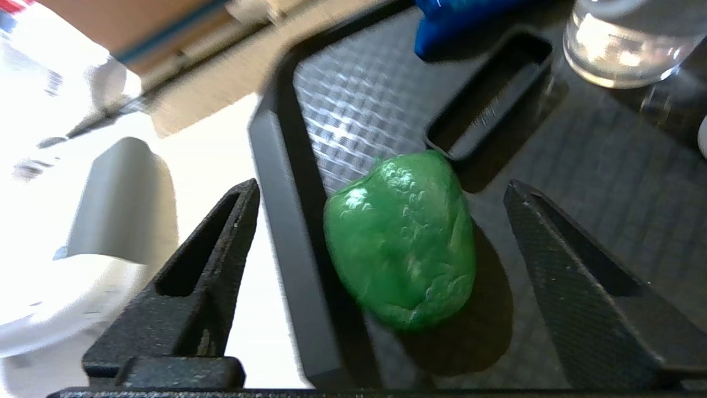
### how far behind the surface at (345, 302), depth-wise, is the surface at (28, 139)? Use centimeters. Digits only.
12.8

### What's the 3D distance the surface at (347, 203) to the surface at (135, 325)? Use centimeters. Digits only.
13.9

### How far away from the viewer does the surface at (540, 67) sit? Use centimeters. Digits only.
24.1

### What is the depth value of the surface at (135, 325)? Use centimeters. Digits only.
7.1

### Let me know whether the surface at (426, 303) is farther from the camera than 30 cm. Reply YES or NO.
NO

### Less than 8 cm from the camera: is that where the surface at (401, 205) is? Reply YES or NO.
NO

